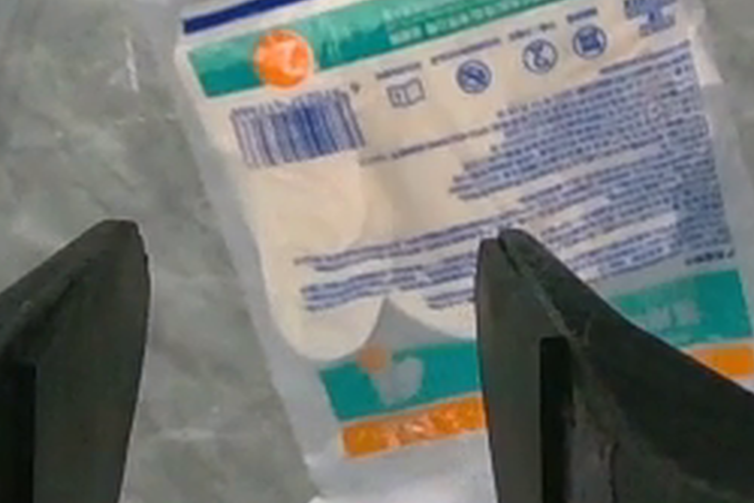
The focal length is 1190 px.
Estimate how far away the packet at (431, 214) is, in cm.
22.1
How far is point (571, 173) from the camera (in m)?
0.216
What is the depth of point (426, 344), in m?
0.230
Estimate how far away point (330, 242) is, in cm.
22.4
